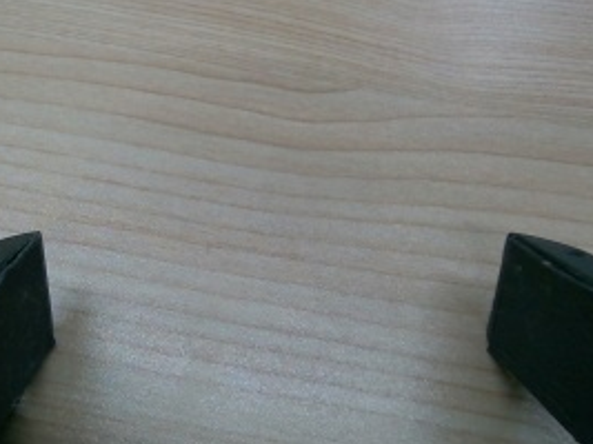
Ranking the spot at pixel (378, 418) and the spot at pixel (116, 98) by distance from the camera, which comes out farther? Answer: the spot at pixel (116, 98)
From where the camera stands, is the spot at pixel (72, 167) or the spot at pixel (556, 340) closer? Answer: the spot at pixel (556, 340)
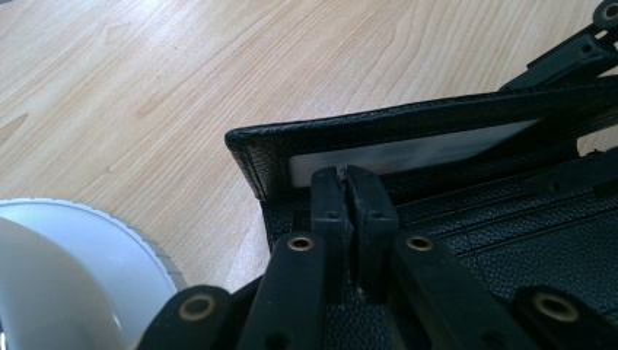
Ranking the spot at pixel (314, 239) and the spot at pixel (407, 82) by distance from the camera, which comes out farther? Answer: the spot at pixel (407, 82)
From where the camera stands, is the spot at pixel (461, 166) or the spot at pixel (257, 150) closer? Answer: the spot at pixel (257, 150)
